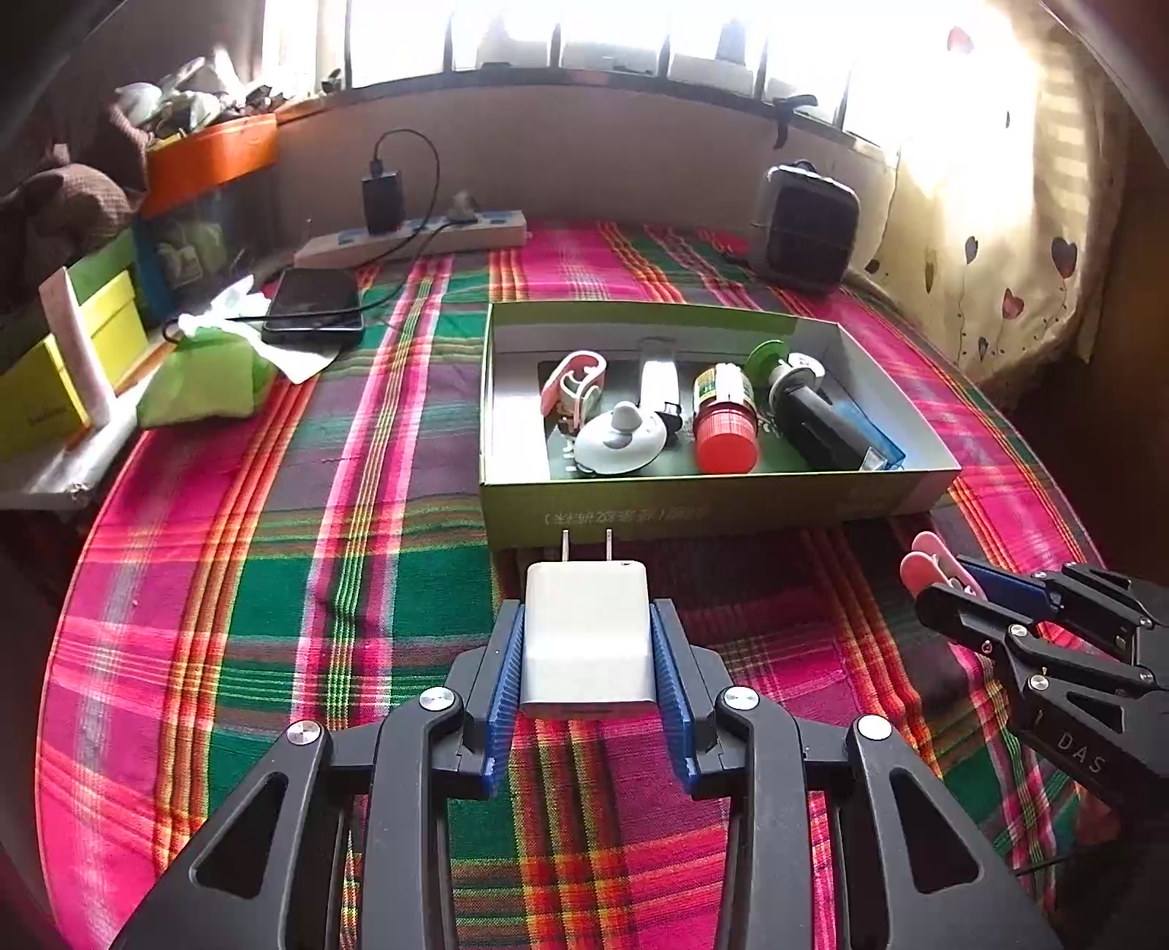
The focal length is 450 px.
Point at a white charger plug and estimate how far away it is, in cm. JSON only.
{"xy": [587, 644], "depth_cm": 10.5}
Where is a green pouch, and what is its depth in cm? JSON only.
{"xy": [205, 373], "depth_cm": 18.4}
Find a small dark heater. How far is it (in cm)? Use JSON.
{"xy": [808, 227], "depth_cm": 36.2}
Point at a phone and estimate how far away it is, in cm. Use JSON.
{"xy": [315, 304], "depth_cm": 27.2}
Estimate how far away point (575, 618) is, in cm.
11.0
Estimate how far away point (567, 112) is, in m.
0.42
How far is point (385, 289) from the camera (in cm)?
33.5
